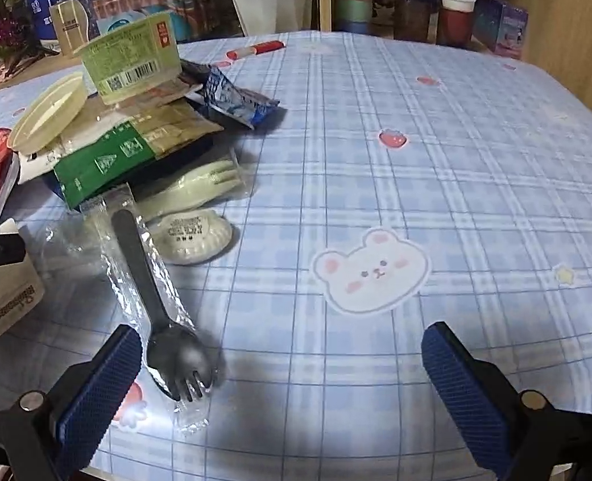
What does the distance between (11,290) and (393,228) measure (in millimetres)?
254

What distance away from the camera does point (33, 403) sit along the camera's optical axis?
60 millimetres

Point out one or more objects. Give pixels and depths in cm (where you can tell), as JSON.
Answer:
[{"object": "clear wrapper", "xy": [164, 310]}, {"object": "red marker", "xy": [255, 50], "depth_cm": 44.8}, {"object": "white shell-shaped container", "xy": [192, 236], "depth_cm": 20.0}]

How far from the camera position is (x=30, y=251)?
0.212 meters

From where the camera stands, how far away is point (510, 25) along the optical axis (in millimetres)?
502

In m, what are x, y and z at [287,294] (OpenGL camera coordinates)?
(-0.005, -0.029, -0.188)

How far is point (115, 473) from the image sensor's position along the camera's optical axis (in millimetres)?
132

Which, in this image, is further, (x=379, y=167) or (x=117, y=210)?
(x=379, y=167)

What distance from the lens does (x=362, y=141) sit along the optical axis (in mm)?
285

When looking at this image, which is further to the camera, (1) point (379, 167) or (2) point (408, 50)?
(2) point (408, 50)

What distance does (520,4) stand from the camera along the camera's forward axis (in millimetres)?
494

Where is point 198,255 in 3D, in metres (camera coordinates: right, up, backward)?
(-0.056, -0.009, -0.198)

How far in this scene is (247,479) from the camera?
0.426 feet

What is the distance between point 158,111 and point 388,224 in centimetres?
17.8

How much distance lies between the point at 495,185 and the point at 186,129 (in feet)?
0.775

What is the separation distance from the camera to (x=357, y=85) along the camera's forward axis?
1.199 feet

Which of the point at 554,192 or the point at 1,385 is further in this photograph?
the point at 554,192

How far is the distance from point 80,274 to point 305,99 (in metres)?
0.267
